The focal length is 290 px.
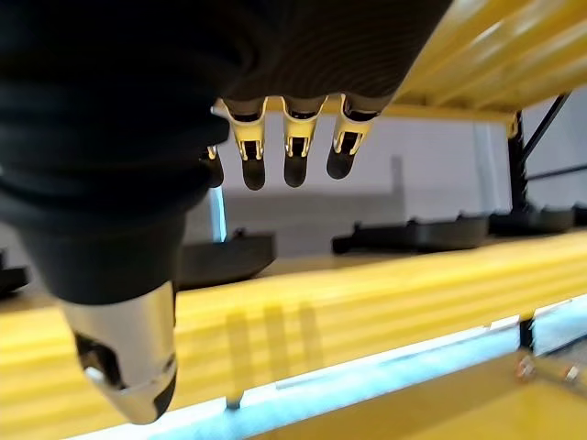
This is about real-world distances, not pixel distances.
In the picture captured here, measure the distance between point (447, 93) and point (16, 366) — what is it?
2.486ft

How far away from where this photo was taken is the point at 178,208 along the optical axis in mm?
60

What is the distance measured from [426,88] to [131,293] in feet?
2.208

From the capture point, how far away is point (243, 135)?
0.505 ft

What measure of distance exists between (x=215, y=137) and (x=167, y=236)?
0.023 metres

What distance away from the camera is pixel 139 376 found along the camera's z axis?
0.077 metres

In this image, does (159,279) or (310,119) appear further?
(310,119)

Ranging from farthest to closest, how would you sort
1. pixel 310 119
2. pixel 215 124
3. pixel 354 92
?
pixel 310 119, pixel 354 92, pixel 215 124

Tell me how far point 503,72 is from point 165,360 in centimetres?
71.5

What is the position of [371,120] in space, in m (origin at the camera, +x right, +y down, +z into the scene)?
(0.039, -0.049, 0.126)

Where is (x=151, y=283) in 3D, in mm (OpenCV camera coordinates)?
(-29, 11, 66)

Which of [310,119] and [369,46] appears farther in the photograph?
[310,119]

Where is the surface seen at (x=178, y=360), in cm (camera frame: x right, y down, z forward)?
(-6.0, 7.6, 17.3)

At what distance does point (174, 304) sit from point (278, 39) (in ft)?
0.219

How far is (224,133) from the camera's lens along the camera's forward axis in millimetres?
63

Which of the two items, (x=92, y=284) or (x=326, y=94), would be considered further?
(x=326, y=94)

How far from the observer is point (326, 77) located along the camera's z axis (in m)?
0.075

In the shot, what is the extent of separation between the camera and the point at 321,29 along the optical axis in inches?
2.38

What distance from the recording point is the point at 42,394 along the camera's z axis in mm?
152

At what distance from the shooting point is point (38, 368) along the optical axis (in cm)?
15.0

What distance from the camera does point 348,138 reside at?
151 millimetres

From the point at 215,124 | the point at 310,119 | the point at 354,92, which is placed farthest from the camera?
the point at 310,119

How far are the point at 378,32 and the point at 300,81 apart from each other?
0.021 metres
